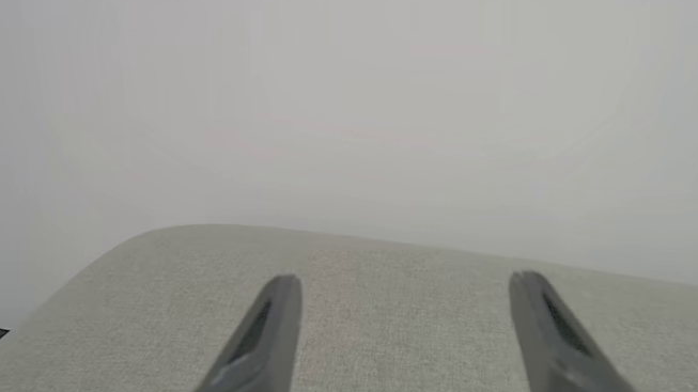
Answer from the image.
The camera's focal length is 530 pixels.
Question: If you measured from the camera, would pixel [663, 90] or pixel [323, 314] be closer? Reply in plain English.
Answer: Pixel [323, 314] is nearer.

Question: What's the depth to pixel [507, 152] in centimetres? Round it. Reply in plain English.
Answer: Somewhere near 59 centimetres.

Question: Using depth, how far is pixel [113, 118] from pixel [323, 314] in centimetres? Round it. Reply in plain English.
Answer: It's about 41 centimetres.

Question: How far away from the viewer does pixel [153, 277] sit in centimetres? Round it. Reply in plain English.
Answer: Its depth is about 43 centimetres.

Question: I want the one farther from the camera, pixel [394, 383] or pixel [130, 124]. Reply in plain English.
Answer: pixel [130, 124]

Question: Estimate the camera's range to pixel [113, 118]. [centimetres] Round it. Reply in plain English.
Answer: 65 centimetres from the camera.

